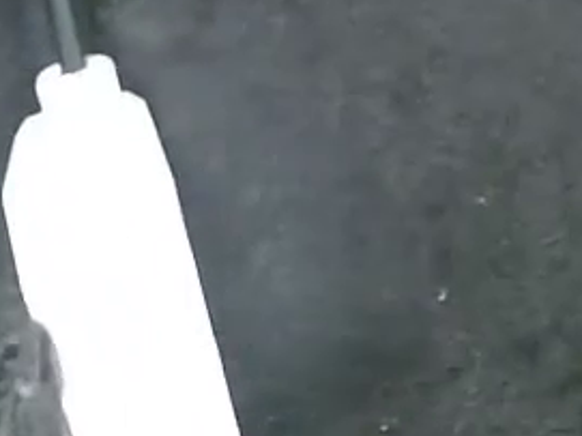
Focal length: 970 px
### From the camera, how far is point (144, 97)?
A) 0.620 meters B) 0.369 meters C) 0.220 meters D) 0.131 meters
D

### When you look at this photo, can you tell me which of the two, point (413, 404) or point (237, 11), is positioned farther away from the camera that took it?
A) point (413, 404) B) point (237, 11)
A

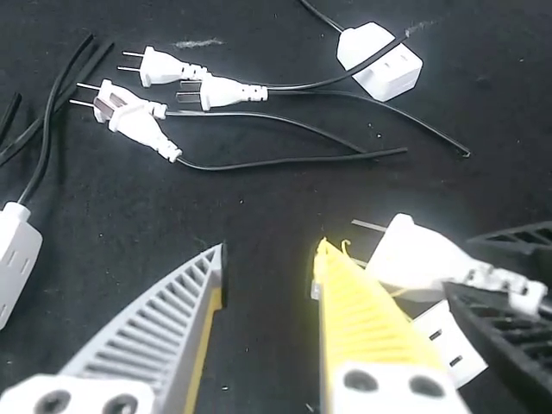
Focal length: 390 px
### From the camera, how far is the slotted white block seen at (448, 341)?
A) 0.304 meters B) 0.166 meters C) 0.091 meters
B

### When you look at this photo, can you tell me which of the two, point (390, 187) or the held plug seen at (416, 255), is positioned farther away from the camera that took it?
A) the held plug seen at (416, 255) B) point (390, 187)
B

